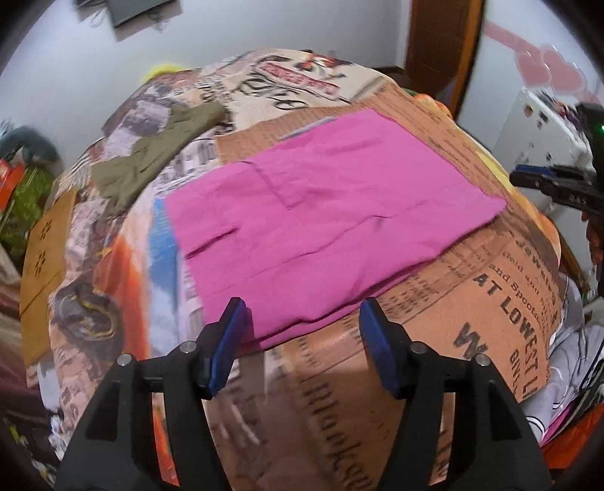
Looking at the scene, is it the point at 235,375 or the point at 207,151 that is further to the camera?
the point at 207,151

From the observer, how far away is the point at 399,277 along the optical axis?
0.474 feet

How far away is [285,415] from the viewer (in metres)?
0.10

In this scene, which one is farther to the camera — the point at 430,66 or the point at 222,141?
the point at 430,66

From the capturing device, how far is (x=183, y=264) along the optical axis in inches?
7.34

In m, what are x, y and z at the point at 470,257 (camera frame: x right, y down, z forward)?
(0.135, 0.011, 0.153)

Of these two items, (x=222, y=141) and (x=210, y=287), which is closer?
(x=210, y=287)

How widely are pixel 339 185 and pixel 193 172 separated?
228mm

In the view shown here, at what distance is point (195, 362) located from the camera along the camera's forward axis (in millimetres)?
69

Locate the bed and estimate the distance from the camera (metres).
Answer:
(491, 302), 0.113 metres

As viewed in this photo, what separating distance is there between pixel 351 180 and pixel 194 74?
698 millimetres

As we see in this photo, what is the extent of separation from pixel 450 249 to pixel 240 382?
181mm

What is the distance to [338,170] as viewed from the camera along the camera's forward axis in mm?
237

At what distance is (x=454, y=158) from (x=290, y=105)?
1.023 feet

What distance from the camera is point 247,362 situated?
0.13 meters

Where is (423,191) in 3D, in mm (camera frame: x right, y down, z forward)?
(122, -52, 209)

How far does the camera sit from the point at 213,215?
7.37 inches

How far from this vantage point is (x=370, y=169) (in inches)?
9.48
